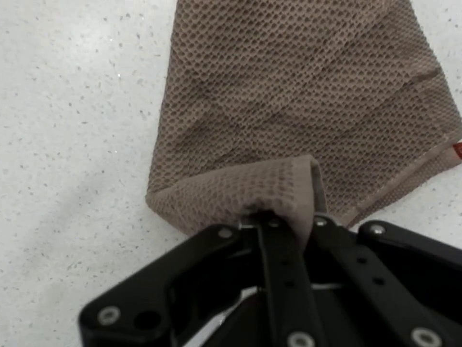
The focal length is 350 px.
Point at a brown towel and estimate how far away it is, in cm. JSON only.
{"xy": [307, 92], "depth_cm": 25.0}
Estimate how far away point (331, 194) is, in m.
0.274
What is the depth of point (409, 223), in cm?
29.2
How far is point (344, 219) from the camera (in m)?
0.275
